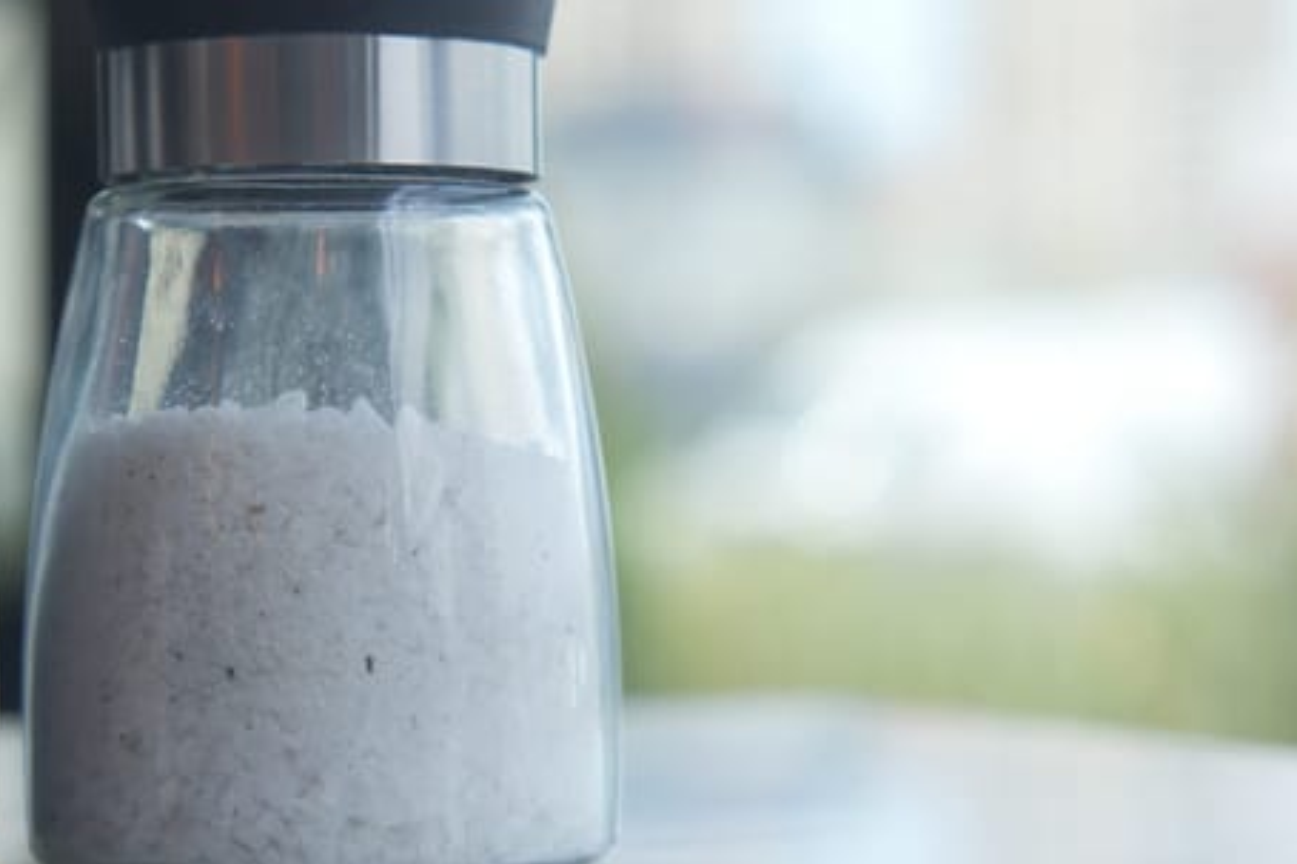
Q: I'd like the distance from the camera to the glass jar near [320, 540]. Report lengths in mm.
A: About 468 millimeters.
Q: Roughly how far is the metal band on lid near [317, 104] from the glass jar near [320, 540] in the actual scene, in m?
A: 0.050 meters or so.
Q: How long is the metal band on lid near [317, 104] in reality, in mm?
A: It measures roughly 49 millimeters.
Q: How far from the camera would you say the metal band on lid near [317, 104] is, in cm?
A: That's 47.1 centimeters.
